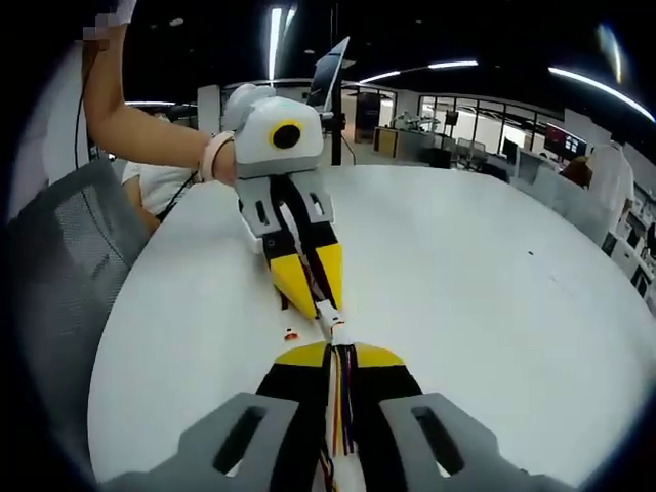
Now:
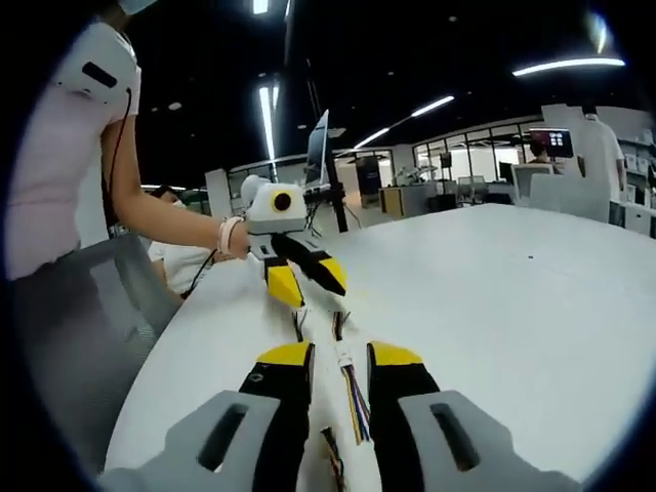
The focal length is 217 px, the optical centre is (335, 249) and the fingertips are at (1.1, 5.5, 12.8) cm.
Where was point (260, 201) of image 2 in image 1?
[255, 132]
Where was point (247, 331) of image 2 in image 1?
[230, 287]
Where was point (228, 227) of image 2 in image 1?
[213, 148]
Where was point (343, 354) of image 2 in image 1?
[332, 329]
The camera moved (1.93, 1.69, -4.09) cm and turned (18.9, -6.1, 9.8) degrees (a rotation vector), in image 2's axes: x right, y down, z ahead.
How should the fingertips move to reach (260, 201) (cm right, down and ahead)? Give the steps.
In image 1: (255, 132)
Lens distortion: too large to triangulate
Depth by eye ≈ 25.1 cm
Right of the camera ≈ -9.2 cm
Down from the camera ≈ -5.9 cm
From the fingertips = (right, down, depth) − fingertips = (-9.2, -5.9, 25.1) − (1.1, 5.5, 12.8) = (-10.3, -11.4, 12.3) cm
If I closed now, would that point be between the fingertips? no
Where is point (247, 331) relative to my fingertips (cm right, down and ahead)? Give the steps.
In image 1: (230, 287)
Lens distortion: too large to triangulate
Depth by eye ≈ 23.1 cm
Right of the camera ≈ -10.6 cm
Down from the camera ≈ 9.8 cm
From the fingertips = (right, down, depth) − fingertips = (-10.6, 9.8, 23.1) − (1.1, 5.5, 12.8) = (-11.7, 4.3, 10.3) cm
If I closed now, would that point be between the fingertips? no
